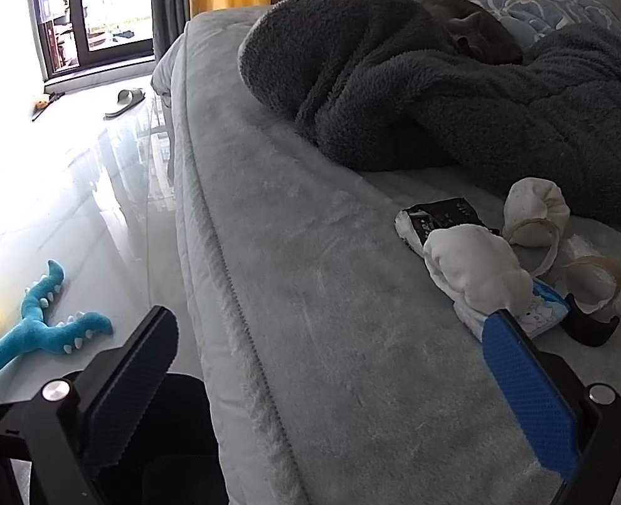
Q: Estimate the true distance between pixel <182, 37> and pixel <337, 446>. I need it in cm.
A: 114.6 cm
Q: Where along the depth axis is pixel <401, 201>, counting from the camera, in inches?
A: 13.5 in
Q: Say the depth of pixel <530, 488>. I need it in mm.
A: 155 mm
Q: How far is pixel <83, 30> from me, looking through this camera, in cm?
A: 164.2 cm
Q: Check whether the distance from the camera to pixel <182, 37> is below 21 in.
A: no
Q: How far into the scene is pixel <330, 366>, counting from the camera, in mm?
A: 223 mm
